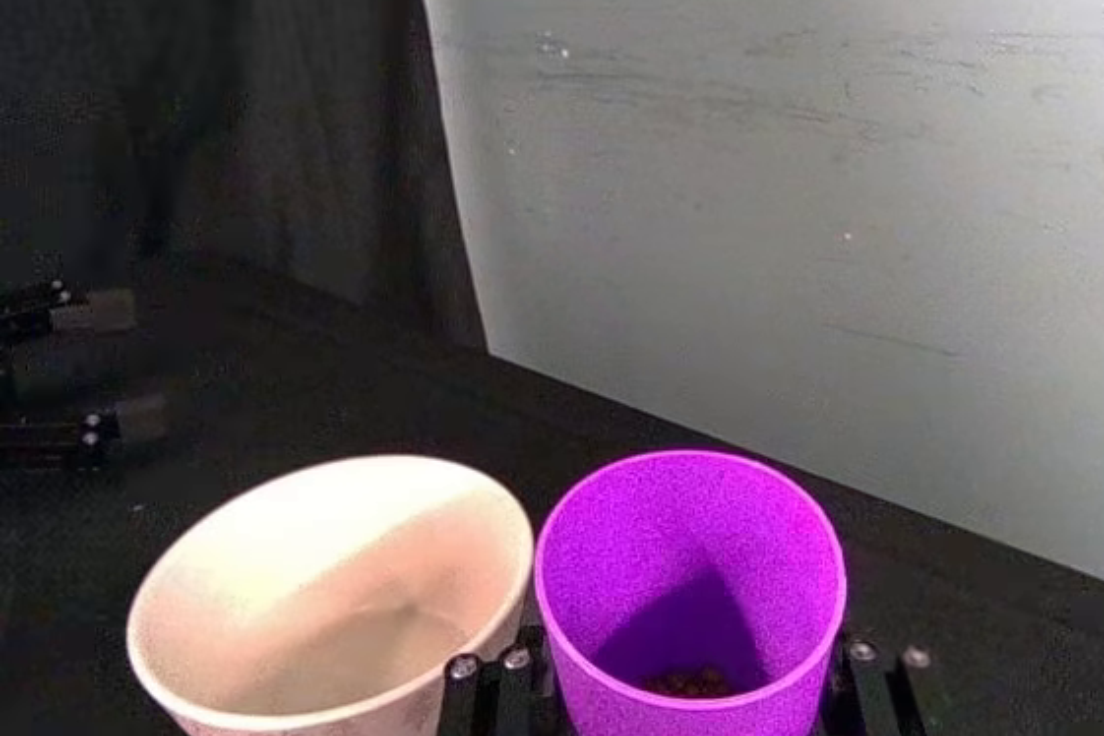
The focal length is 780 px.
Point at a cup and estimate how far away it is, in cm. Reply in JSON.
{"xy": [296, 628], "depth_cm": 31.9}
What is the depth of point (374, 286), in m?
0.941
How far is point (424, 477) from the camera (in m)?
0.329
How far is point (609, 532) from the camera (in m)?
0.154
